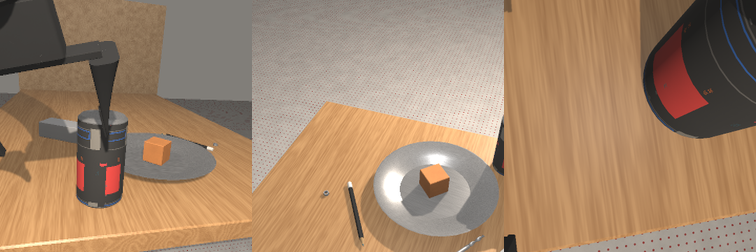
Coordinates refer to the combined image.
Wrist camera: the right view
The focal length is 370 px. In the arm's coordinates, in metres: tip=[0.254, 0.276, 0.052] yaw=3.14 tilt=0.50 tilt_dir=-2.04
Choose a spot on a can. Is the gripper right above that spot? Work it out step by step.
Can: at (747, 64)
Where the gripper would land: (617, 214)
Offset right in the image ~ 0.022 m
Offset up in the image ~ 0.054 m
Image right, in the arm's axes = (cos(yaw), sin(yaw)) = (cos(3.14), sin(3.14)) = (-1.000, 0.002)
Image up, in the arm's axes = (-sin(yaw), cos(yaw)) = (-0.002, -1.000)
Move = offset right * image right + offset up * image up = 0.022 * (-1.000, 0.002) + 0.054 * (-0.002, -1.000) = (-0.022, -0.054) m
Target = tip + move = (0.254, 0.276) + (-0.022, -0.054) = (0.232, 0.222) m
Length of the move = sqrt((-0.022)**2 + (-0.054)**2) = 0.058 m
Lined up (within 0.02 m)? 0.058 >= 0.02, so no
